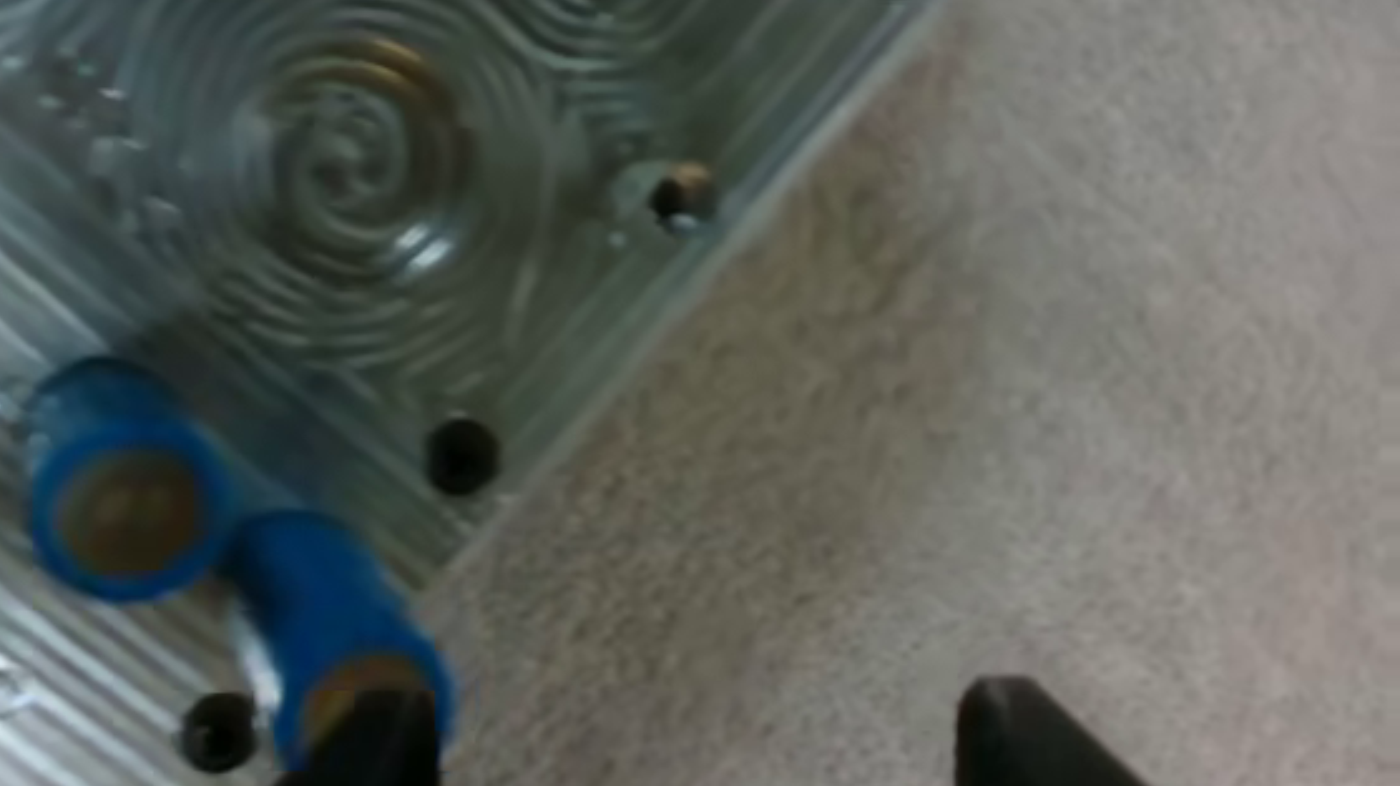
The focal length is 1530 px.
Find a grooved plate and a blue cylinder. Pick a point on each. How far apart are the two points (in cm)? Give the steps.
Grooved plate: pixel (280, 129), depth ≈ 19.2 cm
Blue cylinder: pixel (129, 516), depth ≈ 14.5 cm
Offset in the image plane ≈ 4.4 cm
Depth offset = 19.2 − 14.5 = 4.7 cm
Straight-line distance = √(offset in the image plane² + depth offset²) = √(4.4² + 4.7²) = 6.4 cm
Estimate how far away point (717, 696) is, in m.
0.290
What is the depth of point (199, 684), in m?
0.196
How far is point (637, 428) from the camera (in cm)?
27.8
